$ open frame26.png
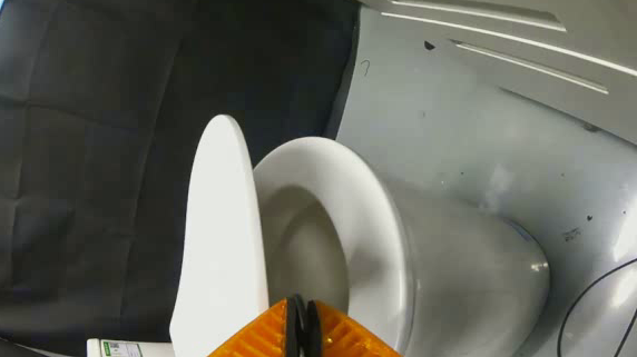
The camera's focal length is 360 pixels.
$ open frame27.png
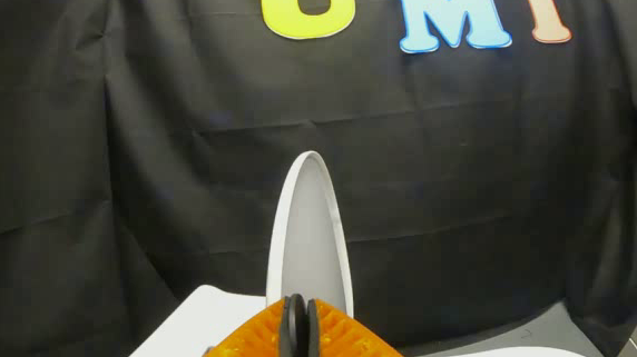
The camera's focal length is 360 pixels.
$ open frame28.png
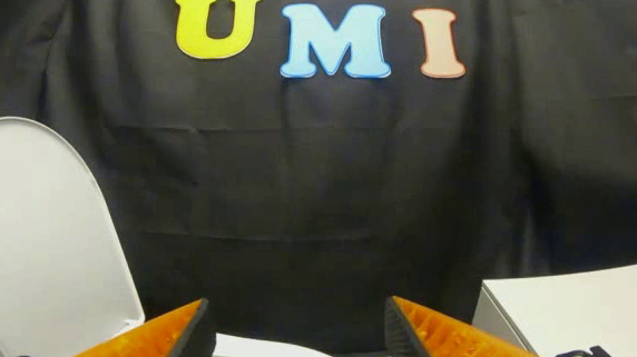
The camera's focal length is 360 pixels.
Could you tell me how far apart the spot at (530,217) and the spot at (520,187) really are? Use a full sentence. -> The segment joining the spot at (530,217) and the spot at (520,187) has a length of 123 millimeters.
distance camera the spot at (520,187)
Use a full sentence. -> Measured from the camera, the spot at (520,187) is 1098 millimeters away.
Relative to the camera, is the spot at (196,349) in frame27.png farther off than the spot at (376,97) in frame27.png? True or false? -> False
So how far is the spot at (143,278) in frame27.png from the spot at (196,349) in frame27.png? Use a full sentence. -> The real-world distance between the spot at (143,278) in frame27.png and the spot at (196,349) in frame27.png is approximately 771 millimeters.
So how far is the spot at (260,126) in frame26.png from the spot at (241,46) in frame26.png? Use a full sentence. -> The distance of the spot at (260,126) in frame26.png from the spot at (241,46) in frame26.png is about 268 millimeters.
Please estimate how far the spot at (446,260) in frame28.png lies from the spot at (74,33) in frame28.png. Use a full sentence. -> The distance separating the spot at (446,260) in frame28.png and the spot at (74,33) in frame28.png is roughly 1690 millimeters.
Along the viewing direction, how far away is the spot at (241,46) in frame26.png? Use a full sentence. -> The spot at (241,46) in frame26.png sits 933 millimeters from the camera.
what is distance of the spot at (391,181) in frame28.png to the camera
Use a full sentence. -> From the look of it, the spot at (391,181) in frame28.png is 1158 millimeters from the camera.
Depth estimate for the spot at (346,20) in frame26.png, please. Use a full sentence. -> The distance from the camera to the spot at (346,20) in frame26.png is 1088 millimeters.
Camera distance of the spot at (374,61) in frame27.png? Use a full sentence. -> In camera coordinates, the spot at (374,61) in frame27.png has a depth of 992 millimeters.
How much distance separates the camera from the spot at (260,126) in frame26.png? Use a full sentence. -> The estimated depth of the spot at (260,126) in frame26.png from the camera is 1019 millimeters.
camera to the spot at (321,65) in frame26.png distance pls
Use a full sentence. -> The spot at (321,65) in frame26.png appears at a camera distance of 1068 millimeters.
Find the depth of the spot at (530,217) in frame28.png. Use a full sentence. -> The spot at (530,217) in frame28.png appears at a camera distance of 1054 millimeters.
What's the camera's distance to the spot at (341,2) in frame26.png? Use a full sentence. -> Along the camera's viewing axis, the spot at (341,2) in frame26.png is 1067 millimeters out.
